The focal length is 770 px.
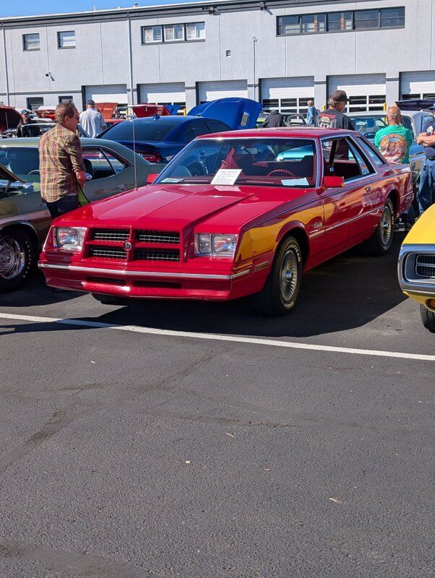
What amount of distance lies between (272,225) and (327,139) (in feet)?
6.26

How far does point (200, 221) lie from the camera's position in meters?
6.12

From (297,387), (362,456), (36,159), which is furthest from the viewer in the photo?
(36,159)

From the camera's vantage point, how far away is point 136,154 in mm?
10281

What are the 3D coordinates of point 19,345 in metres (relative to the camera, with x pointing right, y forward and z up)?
(-1.56, 6.06, -0.45)

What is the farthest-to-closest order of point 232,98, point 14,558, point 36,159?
point 232,98 > point 36,159 > point 14,558

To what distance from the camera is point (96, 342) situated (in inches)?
240

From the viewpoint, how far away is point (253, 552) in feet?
10.2

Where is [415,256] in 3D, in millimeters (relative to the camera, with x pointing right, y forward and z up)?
(1426, 5559, 237)

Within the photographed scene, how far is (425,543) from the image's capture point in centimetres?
313

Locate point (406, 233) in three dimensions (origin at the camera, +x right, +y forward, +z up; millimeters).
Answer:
(2631, 10727, 780)

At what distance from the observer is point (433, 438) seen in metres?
4.17

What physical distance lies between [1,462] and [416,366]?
2.89 metres

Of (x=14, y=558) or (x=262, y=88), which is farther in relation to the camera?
(x=262, y=88)

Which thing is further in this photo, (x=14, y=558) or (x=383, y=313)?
(x=383, y=313)

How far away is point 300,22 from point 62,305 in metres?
36.2

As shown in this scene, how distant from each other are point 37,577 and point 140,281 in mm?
3472

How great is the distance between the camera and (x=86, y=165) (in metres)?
8.35

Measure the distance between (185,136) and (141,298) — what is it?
715 cm

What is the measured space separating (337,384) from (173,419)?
1.19 meters

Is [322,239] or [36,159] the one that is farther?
[36,159]

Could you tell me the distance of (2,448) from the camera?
4.15 metres

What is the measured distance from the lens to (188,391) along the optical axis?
4953 millimetres
